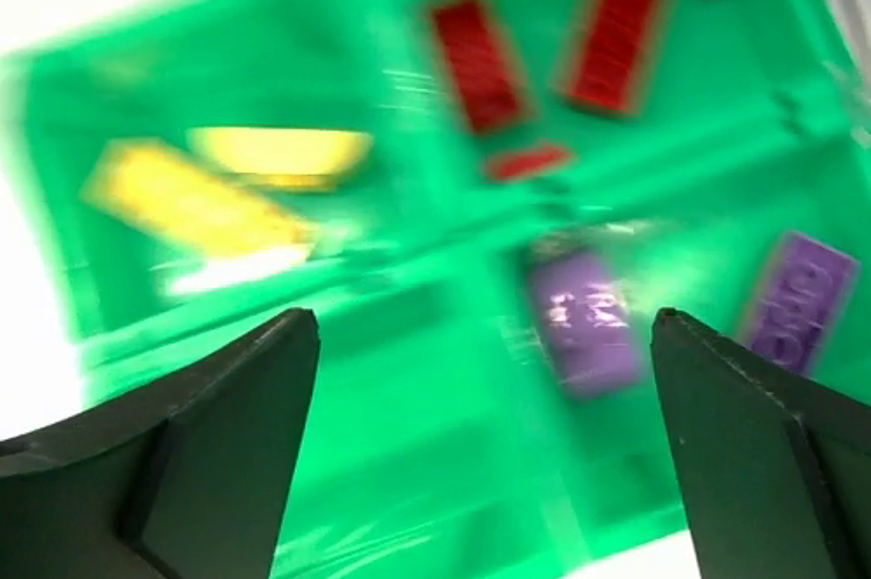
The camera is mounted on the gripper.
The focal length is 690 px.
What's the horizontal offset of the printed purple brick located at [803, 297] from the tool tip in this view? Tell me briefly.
Roughly 13.3cm right.

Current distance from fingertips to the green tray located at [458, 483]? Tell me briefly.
Estimated at 17.7cm.

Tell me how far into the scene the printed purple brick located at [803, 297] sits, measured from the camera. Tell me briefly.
It's roughly 28.3cm from the lens.

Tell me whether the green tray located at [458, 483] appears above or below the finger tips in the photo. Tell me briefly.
In the photo, the green tray located at [458, 483] is below the finger tips.

